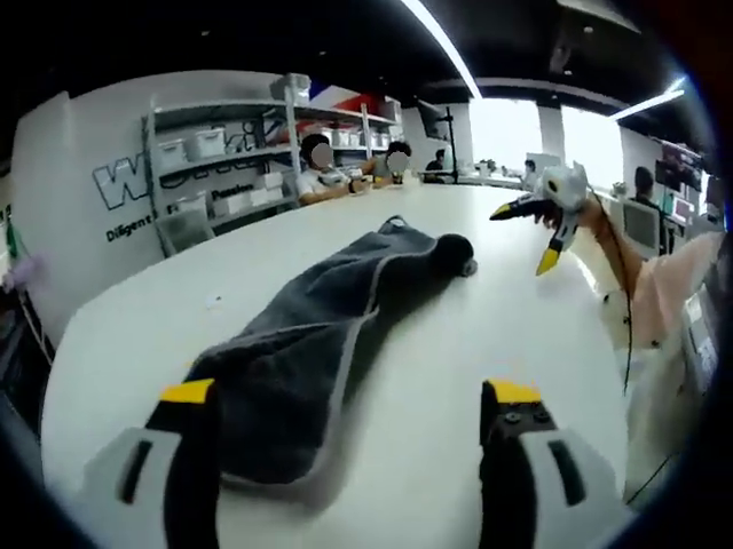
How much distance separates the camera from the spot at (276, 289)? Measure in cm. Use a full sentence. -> Measured from the camera, the spot at (276, 289) is 39.8cm away.
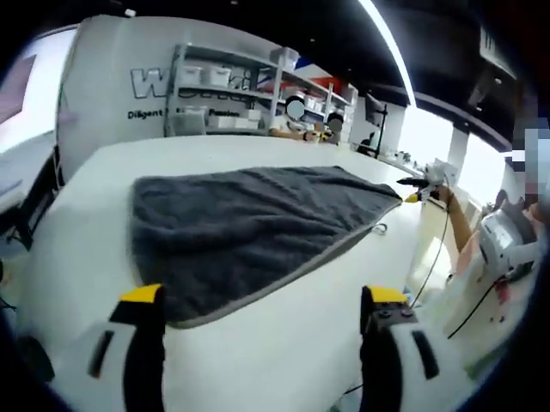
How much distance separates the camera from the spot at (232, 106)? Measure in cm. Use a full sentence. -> Measured from the camera, the spot at (232, 106) is 267.8cm away.
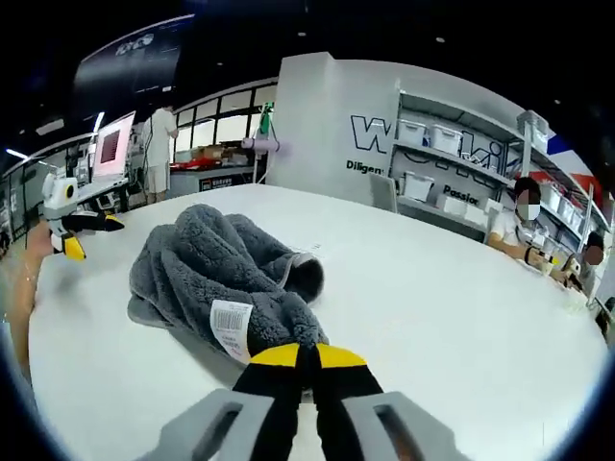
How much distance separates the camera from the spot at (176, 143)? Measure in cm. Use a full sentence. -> Measured from the camera, the spot at (176, 143) is 425.6cm away.
